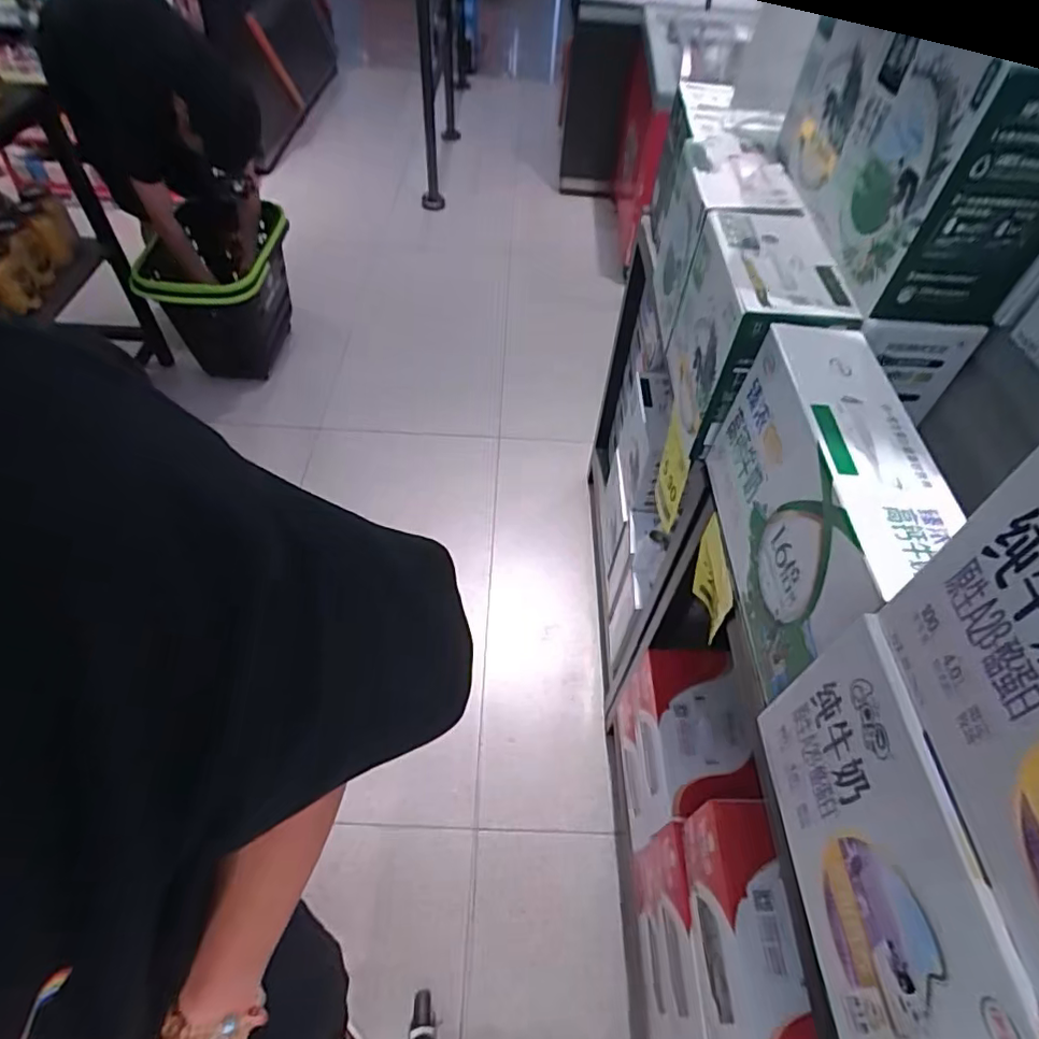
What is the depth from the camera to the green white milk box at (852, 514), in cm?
63.9
